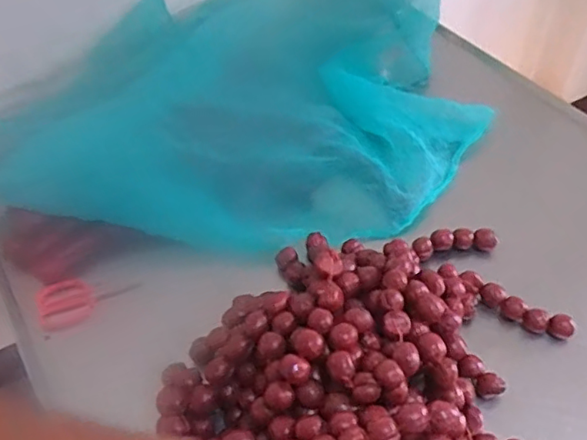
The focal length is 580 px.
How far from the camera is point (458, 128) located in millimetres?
1088

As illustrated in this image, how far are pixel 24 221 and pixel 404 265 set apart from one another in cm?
59.1

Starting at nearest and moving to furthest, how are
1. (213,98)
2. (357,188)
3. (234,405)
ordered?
(234,405) → (357,188) → (213,98)

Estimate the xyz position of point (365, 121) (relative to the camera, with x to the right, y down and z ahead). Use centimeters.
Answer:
(13.4, -17.8, 106.5)

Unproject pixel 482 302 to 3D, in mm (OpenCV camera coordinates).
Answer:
(286, 125, 858)

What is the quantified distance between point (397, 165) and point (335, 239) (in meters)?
0.18

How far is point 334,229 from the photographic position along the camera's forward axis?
3.143 ft

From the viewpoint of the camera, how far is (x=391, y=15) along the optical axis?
1251 millimetres

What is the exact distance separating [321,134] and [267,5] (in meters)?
0.33

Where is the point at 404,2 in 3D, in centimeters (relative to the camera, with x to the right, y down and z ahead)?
(23.9, -46.4, 125.7)

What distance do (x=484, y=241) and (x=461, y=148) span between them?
0.792ft

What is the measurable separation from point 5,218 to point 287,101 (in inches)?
19.78

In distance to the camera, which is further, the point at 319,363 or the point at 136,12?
the point at 136,12

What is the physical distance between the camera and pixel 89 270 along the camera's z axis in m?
0.91

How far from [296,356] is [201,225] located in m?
0.39

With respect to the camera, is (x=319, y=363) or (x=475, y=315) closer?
(x=319, y=363)

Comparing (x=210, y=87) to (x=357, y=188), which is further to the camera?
(x=210, y=87)

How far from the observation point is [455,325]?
0.74 m

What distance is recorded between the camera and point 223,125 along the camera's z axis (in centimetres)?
104.4

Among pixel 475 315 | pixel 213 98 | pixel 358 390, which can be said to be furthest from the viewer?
pixel 213 98

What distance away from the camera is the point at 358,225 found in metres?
0.95

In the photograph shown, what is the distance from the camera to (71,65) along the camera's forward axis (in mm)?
1179

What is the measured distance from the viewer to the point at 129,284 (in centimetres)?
91.0
